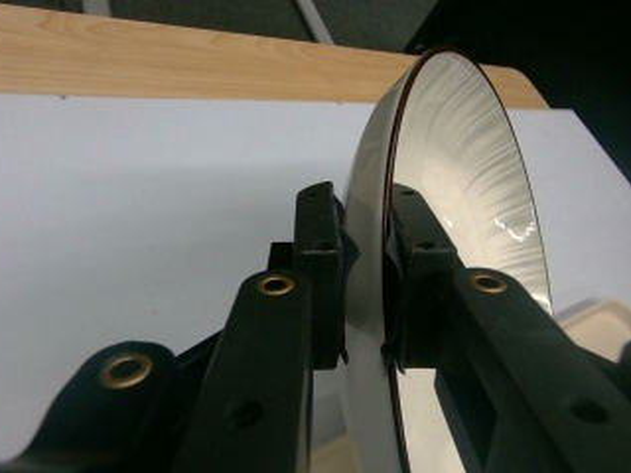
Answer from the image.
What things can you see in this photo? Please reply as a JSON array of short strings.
["black gripper with two jaws", "cream-coloured dish with a dark brown rim", "white tabletop with a wood-look edge", "beige object partly hidden behind the dish"]
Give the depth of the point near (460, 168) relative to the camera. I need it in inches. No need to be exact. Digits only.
8
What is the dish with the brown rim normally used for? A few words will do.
Holding or serving food
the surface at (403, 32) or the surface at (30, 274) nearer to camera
surface at (30, 274)
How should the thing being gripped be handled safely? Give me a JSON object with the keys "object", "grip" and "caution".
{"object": "cream dish with a dark rim", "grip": "hold the wall near the rim firmly but gently between both jaws", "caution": "it looks glazed and may be breakable, so avoid squeezing hard or knocking it, and set it down slowly"}
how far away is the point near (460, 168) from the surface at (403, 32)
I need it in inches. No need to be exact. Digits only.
73
